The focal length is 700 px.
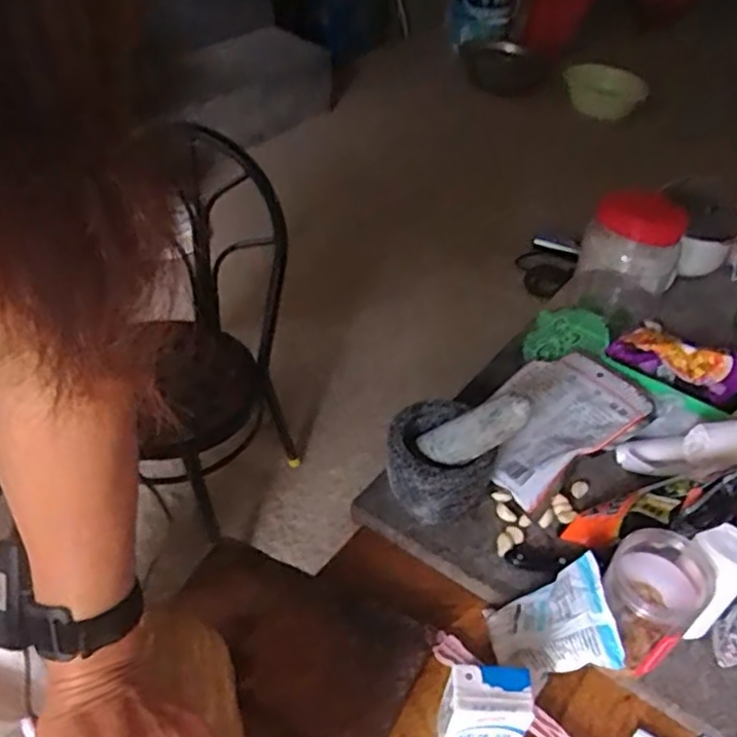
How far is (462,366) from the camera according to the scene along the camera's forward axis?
6.790ft

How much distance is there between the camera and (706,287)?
3.575 ft

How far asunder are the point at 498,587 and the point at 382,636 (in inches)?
5.32

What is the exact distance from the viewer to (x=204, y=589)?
66.2cm

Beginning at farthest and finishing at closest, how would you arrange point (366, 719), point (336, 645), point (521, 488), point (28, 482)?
point (521, 488), point (336, 645), point (366, 719), point (28, 482)

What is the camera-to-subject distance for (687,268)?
42.04 inches

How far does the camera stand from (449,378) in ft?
6.79

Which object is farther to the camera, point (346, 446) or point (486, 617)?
point (346, 446)

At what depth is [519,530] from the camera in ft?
2.41

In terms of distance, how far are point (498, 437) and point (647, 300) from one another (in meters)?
0.51

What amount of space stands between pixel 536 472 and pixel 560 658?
21.7cm

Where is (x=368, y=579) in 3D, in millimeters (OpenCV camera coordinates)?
(1, 219, 703)

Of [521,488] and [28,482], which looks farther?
[521,488]

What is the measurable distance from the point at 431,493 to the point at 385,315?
5.618ft

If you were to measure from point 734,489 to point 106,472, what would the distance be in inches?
22.77

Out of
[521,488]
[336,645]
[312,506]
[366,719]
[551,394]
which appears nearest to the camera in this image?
[366,719]

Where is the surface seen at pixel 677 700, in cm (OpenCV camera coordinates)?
(29.2, 31.4, 60.4)

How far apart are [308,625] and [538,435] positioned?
32.1 cm

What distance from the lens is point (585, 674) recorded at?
0.65 metres

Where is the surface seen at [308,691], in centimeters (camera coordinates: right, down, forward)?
(-5.2, 28.6, 59.5)

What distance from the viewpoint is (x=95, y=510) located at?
40.3 cm

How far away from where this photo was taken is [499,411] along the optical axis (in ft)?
2.10

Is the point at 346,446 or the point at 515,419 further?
the point at 346,446
